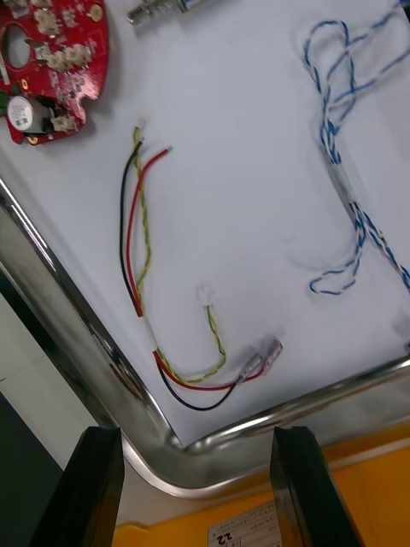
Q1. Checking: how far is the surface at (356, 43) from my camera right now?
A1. 0.147 m

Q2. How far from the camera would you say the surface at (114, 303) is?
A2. 0.206 m

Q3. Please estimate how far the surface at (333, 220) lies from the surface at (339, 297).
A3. 0.041 m

